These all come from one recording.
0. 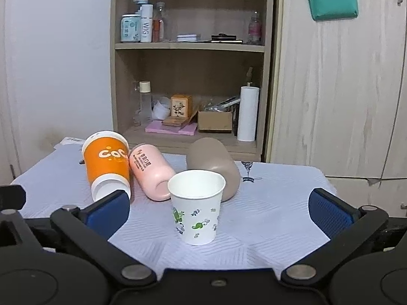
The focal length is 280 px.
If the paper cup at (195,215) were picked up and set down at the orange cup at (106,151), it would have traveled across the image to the left.
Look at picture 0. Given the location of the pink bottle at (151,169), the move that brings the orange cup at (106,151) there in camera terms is 0.082 m right, 0.026 m down and 0.016 m back.
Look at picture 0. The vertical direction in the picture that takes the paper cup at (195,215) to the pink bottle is up.
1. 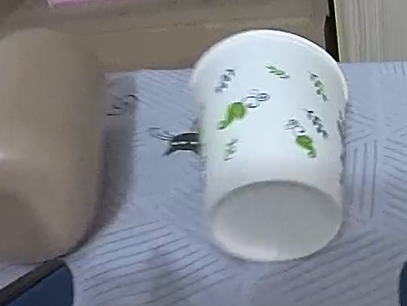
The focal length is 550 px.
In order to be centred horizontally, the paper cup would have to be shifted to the left.
